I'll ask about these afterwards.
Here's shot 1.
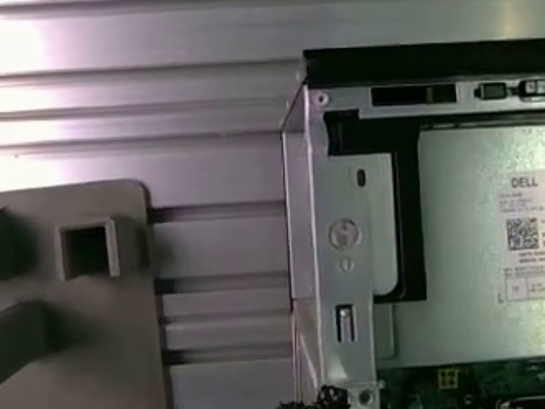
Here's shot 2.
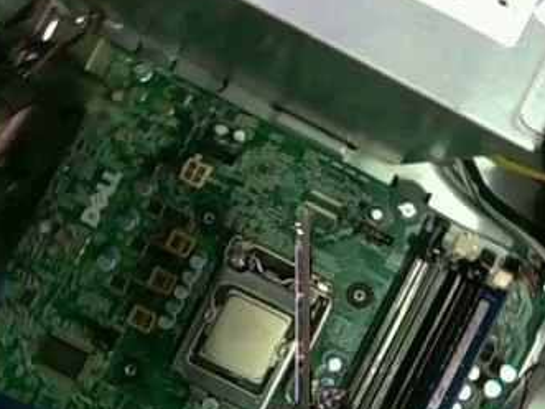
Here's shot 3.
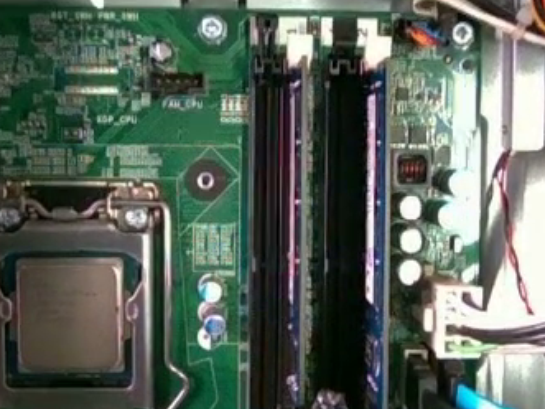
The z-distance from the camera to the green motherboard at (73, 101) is 185 millimetres.
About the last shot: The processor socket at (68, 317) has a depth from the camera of 183 millimetres.
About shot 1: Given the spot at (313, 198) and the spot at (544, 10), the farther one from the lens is the spot at (544, 10).
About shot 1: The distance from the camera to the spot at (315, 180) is 198 millimetres.
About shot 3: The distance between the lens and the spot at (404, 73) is 189 millimetres.
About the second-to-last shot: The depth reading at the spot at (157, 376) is 291 millimetres.
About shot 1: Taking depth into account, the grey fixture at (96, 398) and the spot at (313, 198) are 222 millimetres apart.
